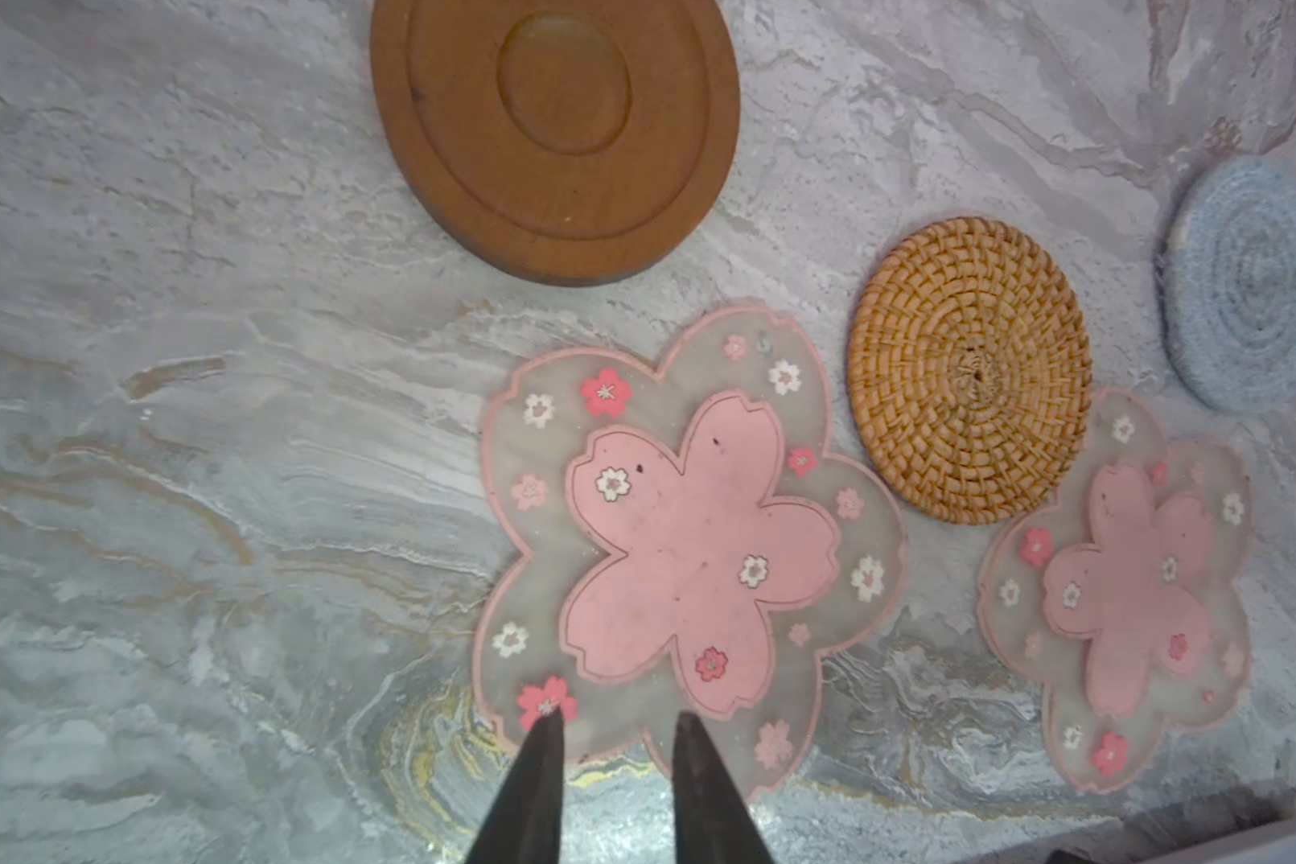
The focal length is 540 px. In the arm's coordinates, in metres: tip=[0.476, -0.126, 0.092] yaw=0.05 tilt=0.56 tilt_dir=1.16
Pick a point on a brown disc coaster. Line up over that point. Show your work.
Brown disc coaster: pixel (553, 74)
Going straight down, the gripper lands at: (556, 616)
Error right in the picture ≈ -0.001 m
Error up in the picture ≈ 0.154 m
Picture right, in the arm's axes = (cos(yaw), sin(yaw)) = (cos(0.05), sin(0.05)) = (0.999, 0.050)
Picture up, in the arm's axes = (-sin(yaw), cos(yaw)) = (-0.050, 0.999)
Move = error right × picture right + error up × picture up = -0.001 × (0.999, 0.050) + 0.154 × (-0.050, 0.999) = (-0.009, 0.154) m
Goal = tip + move = (0.476, -0.126) + (-0.009, 0.154) = (0.467, 0.028) m
Length of the move = √((-0.009)² + 0.154²) = 0.154 m
Lined up before the move (within 0.02 m)? 0.154 ≥ 0.02, so no
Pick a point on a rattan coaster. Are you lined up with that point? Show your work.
Rattan coaster: pixel (971, 355)
Going straight down, the gripper lands at: (556, 616)
Error right in the picture ≈ 0.155 m
Error up in the picture ≈ 0.079 m
Picture right, in the arm's axes = (cos(yaw), sin(yaw)) = (cos(0.05), sin(0.05)) = (0.999, 0.050)
Picture up, in the arm's axes = (-sin(yaw), cos(yaw)) = (-0.050, 0.999)
Move = error right × picture right + error up × picture up = 0.155 × (0.999, 0.050) + 0.079 × (-0.050, 0.999) = (0.151, 0.087) m
Goal = tip + move = (0.476, -0.126) + (0.151, 0.087) = (0.627, -0.039) m
Length of the move = √(0.151² + 0.087²) = 0.174 m
Lined up (within 0.02 m)? 0.174 ≥ 0.02, so no
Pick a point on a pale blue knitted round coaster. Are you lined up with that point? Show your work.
Pale blue knitted round coaster: pixel (1249, 258)
Going straight down, the gripper lands at: (556, 616)
Error right in the picture ≈ 0.310 m
Error up in the picture ≈ 0.125 m
Picture right, in the arm's axes = (cos(yaw), sin(yaw)) = (cos(0.05), sin(0.05)) = (0.999, 0.050)
Picture up, in the arm's axes = (-sin(yaw), cos(yaw)) = (-0.050, 0.999)
Move = error right × picture right + error up × picture up = 0.310 × (0.999, 0.050) + 0.125 × (-0.050, 0.999) = (0.303, 0.140) m
Goal = tip + move = (0.476, -0.126) + (0.303, 0.140) = (0.779, 0.014) m
Length of the move = √(0.303² + 0.140²) = 0.334 m
Lined up (within 0.02 m)? 0.334 ≥ 0.02, so no
